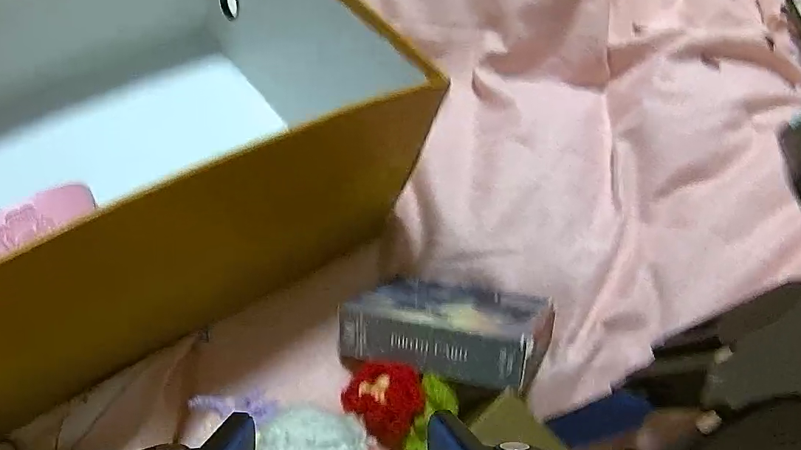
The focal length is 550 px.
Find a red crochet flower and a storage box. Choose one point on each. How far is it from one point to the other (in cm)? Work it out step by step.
Red crochet flower: pixel (384, 395), depth: about 22.5 cm
Storage box: pixel (162, 58), depth: about 35.3 cm
Difference across the image: about 25.5 cm
Depth difference = 35.3 - 22.5 = 12.8 cm
Distance = sqrt(difference across the image^2 + depth difference^2) = sqrt(25.5^2 + 12.8^2) = 28.5 cm
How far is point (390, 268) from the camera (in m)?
0.30
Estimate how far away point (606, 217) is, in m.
0.27
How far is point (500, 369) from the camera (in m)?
0.21
